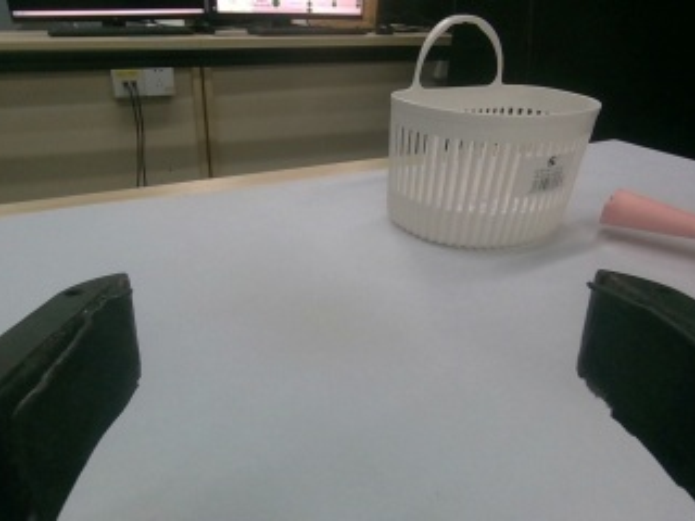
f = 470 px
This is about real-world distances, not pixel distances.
Prompt: So how far is the spot at pixel (570, 205) from the spot at pixel (276, 346)? Round it.
Response: 33 centimeters

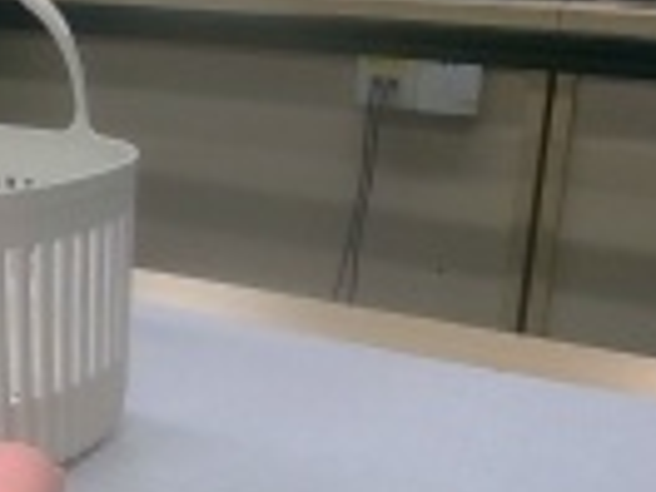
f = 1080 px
Prompt: So how far is the spot at pixel (574, 17) from the spot at pixel (544, 146)? Round it.
Response: 19 centimeters

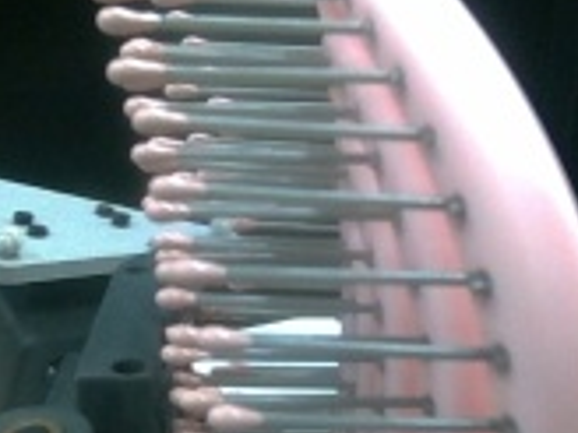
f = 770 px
Prompt: So how far is the spot at pixel (40, 117) from the spot at pixel (72, 163)? Round it.
Response: 9 centimeters

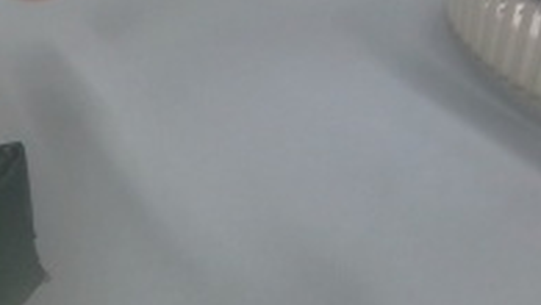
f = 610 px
Prompt: So how far is the spot at pixel (123, 220) from the spot at pixel (467, 223)? Round it.
Response: 12 centimeters

